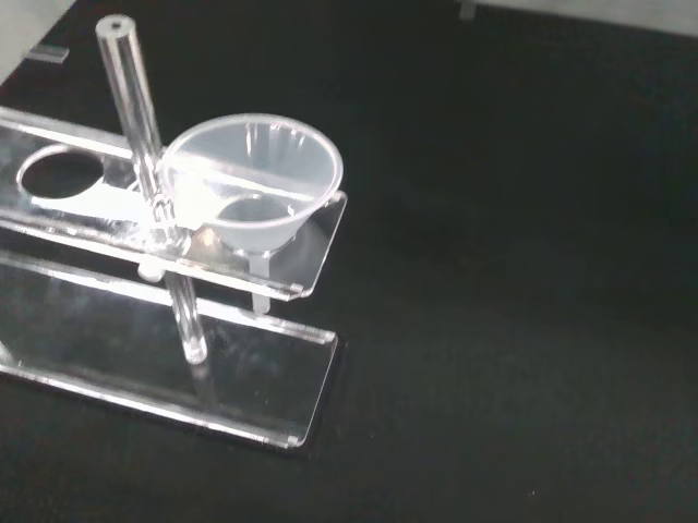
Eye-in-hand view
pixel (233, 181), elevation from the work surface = 189 mm
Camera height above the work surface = 449 mm
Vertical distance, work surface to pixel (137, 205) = 177 mm
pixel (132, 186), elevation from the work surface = 178 mm
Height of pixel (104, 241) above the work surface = 172 mm
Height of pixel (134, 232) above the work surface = 173 mm
